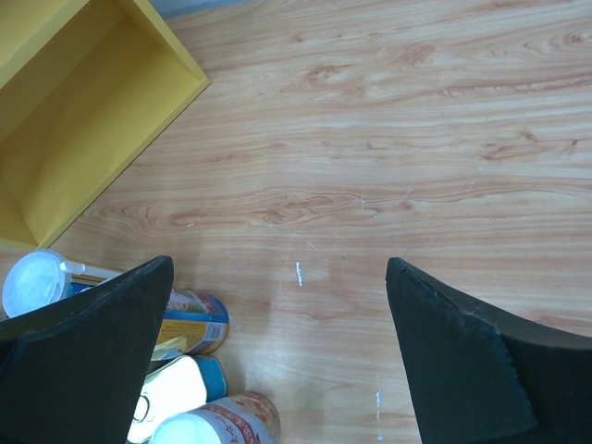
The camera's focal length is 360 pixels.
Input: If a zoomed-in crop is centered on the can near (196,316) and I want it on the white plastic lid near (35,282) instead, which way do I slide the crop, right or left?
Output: Left.
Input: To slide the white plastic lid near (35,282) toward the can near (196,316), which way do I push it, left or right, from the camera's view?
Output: Right.
